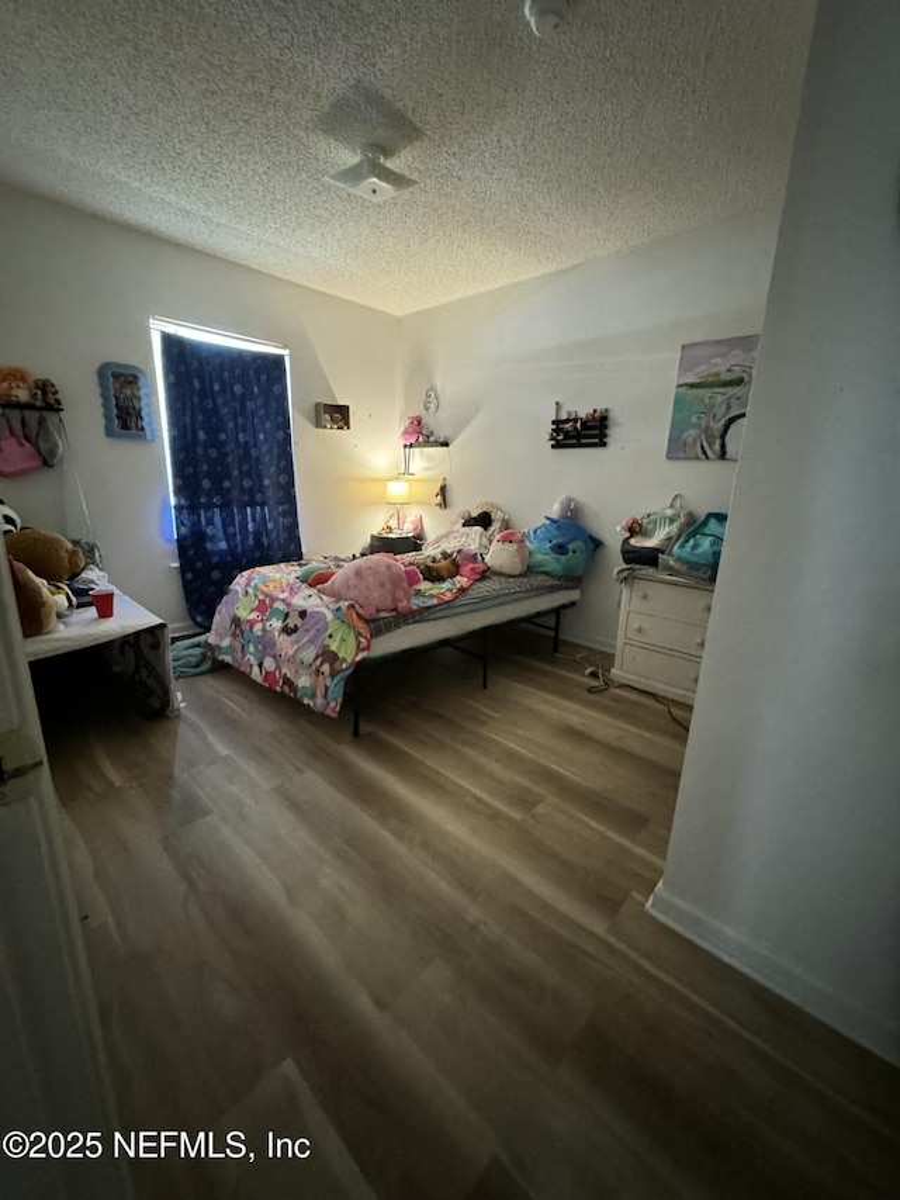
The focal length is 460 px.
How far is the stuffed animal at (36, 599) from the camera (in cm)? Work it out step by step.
Endpoints: (15, 560), (30, 638)
True size ≈ 31.7 cm
Size in pixels = sqrt((30 - 15)^2 + (638 - 560)^2) = 79 px
Distance from the camera = focal length * true size / size in pixels = 460 * 31.7 / 79 = 184.6 cm
